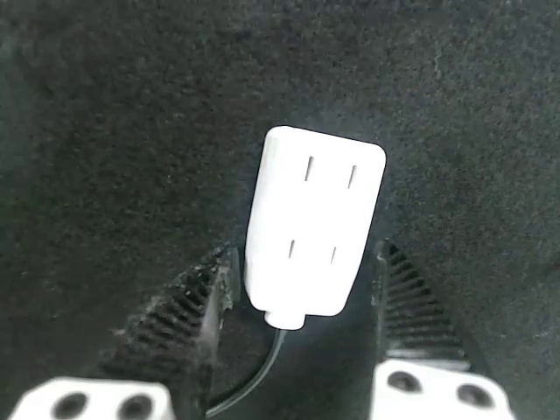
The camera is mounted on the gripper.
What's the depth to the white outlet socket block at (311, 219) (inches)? About 4.1 in
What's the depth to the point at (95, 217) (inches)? About 4.6 in
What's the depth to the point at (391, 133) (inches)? About 4.8 in
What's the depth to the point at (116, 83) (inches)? About 4.4 in
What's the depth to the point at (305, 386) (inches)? About 5.3 in
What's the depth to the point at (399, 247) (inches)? About 5.1 in
